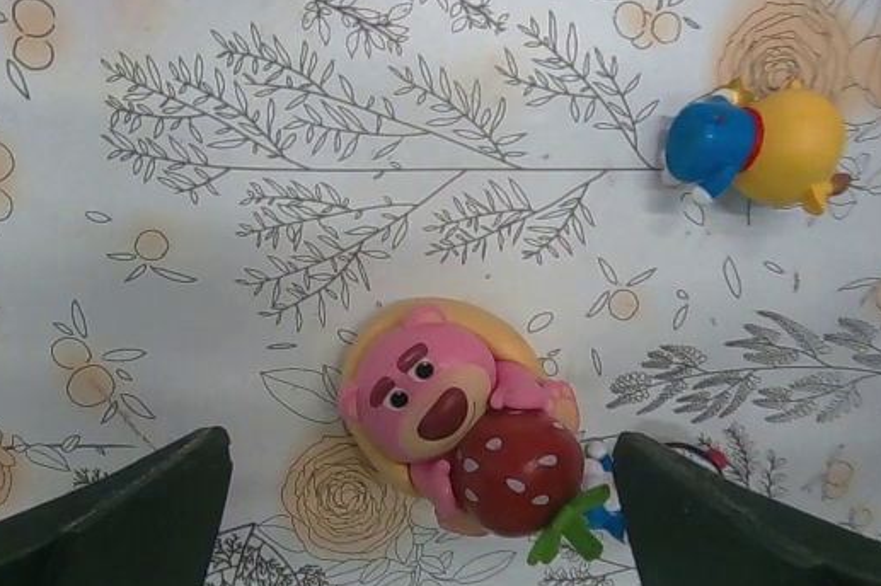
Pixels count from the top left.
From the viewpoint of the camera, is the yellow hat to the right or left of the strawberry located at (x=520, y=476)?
right
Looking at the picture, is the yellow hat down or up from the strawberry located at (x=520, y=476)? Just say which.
up
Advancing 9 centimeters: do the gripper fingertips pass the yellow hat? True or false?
true
